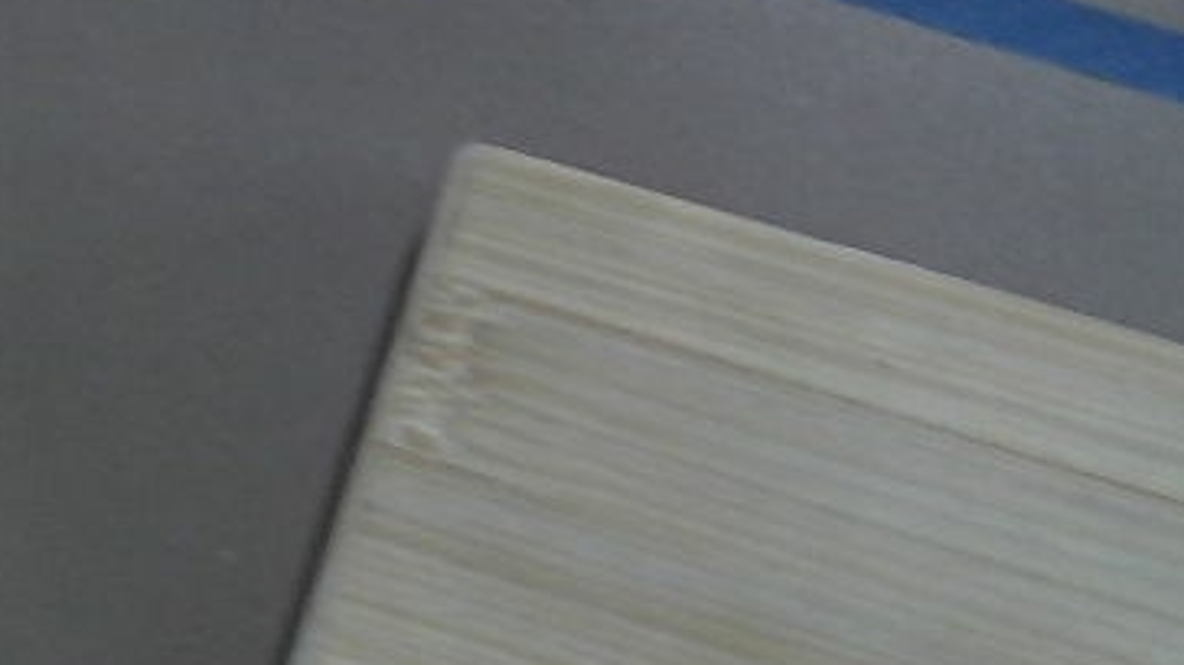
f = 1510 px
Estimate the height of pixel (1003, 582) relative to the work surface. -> about 0.7 inches
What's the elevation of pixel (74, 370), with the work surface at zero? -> about 0.0 inches
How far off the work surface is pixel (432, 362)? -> about 0.7 inches
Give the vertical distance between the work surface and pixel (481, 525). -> about 0.7 inches
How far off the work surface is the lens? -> about 7.9 inches
